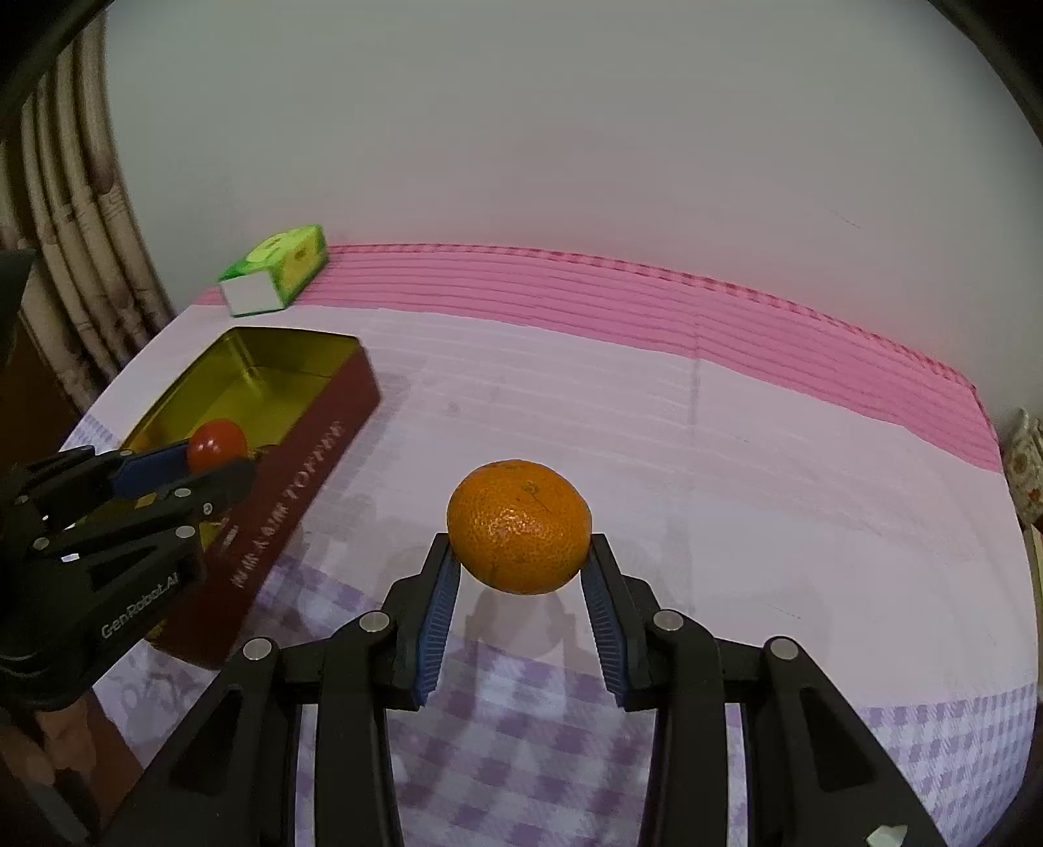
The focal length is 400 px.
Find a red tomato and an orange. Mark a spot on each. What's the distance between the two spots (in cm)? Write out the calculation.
Red tomato: pixel (219, 439), depth ~ 13.8 cm
Orange: pixel (519, 524), depth ~ 10.2 cm
Difference in the image plane ~ 13.1 cm
Depth difference = 13.8 - 10.2 = 3.6 cm
Total distance = sqrt(difference in the image plane**2 + depth difference**2) = sqrt(13.1**2 + 3.6**2) = 13.6 cm
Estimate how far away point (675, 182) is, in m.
0.33
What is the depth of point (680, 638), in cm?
7.0
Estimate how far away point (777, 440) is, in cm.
24.4
